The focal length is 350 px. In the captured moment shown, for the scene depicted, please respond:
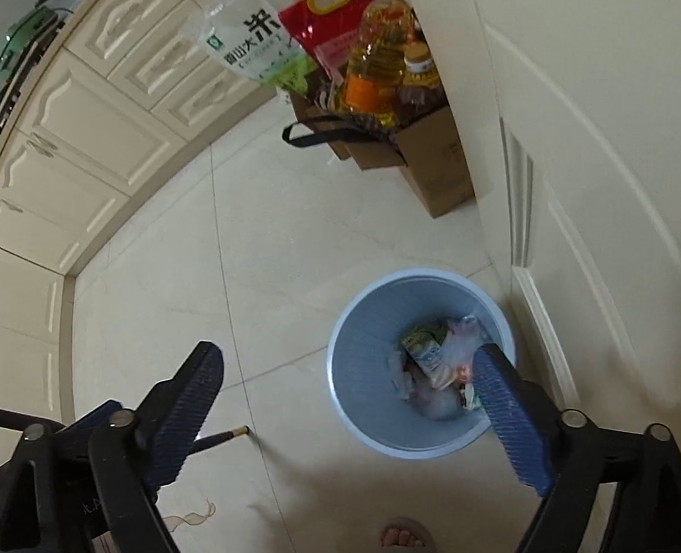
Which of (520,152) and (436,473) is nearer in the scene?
(520,152)

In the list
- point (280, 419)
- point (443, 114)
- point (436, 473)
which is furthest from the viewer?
point (280, 419)

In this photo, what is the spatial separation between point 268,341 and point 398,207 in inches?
18.46

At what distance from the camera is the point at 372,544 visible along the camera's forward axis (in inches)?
23.01

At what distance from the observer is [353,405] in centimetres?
47.0

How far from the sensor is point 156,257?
1.230 metres

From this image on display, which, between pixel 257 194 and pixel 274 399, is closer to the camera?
pixel 274 399

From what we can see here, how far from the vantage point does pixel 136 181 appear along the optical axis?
1.275 metres

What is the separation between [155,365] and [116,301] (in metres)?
0.482

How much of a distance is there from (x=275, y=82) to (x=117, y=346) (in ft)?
3.969

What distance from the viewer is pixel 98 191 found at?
1229 millimetres

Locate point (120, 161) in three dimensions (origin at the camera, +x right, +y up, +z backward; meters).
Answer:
(-0.910, 0.459, -1.154)

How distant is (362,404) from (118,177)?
1.366 metres

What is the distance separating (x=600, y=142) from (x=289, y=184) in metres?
0.974

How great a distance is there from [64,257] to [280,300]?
1495 millimetres

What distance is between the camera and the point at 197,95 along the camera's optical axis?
3.427ft

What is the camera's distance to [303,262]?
2.921ft

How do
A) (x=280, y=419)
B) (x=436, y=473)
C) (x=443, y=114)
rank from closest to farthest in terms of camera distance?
(x=443, y=114) < (x=436, y=473) < (x=280, y=419)

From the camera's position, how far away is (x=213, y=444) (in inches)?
27.07

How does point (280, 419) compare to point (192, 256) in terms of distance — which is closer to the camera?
point (280, 419)

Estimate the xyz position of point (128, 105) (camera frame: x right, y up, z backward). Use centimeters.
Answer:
(-77.5, 60.4, -96.4)

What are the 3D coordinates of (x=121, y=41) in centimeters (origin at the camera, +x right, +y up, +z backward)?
(-71.5, 73.9, -74.6)

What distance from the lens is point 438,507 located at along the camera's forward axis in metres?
0.559
